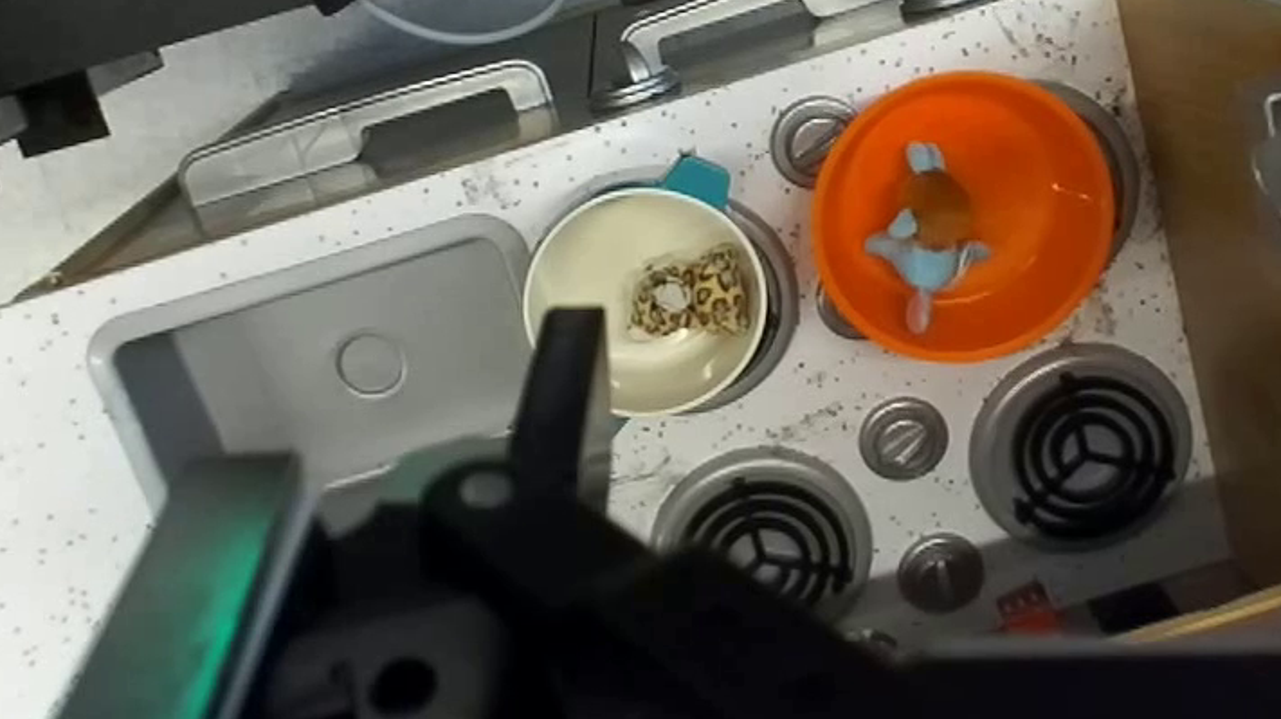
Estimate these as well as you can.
Would a 0.26 metres slot accommodate the orange bowl at (x=1038, y=249) widthwise? Reply YES or NO.
=> YES.
Find the cream pot and give the pixel.
=> (x=588, y=267)
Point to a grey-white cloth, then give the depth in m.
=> I can't tell, because I don't see any grey-white cloth.
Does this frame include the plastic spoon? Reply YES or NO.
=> NO.
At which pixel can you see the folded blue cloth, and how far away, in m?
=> I can't find the folded blue cloth in this picture.
